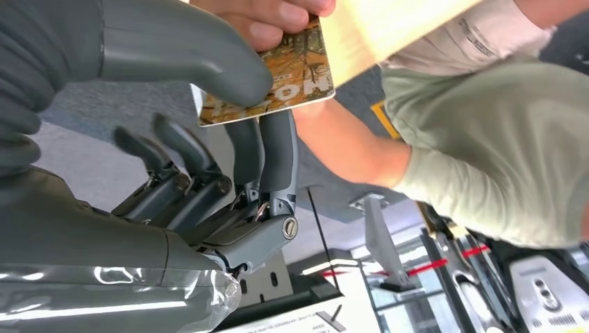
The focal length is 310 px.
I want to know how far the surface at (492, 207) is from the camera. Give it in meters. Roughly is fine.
About 0.44 meters.

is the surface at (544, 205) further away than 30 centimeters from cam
Yep.

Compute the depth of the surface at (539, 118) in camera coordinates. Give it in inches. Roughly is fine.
About 18 inches.

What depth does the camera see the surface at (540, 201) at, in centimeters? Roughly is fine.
About 44 centimeters.

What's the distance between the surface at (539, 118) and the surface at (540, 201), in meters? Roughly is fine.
About 0.12 meters.

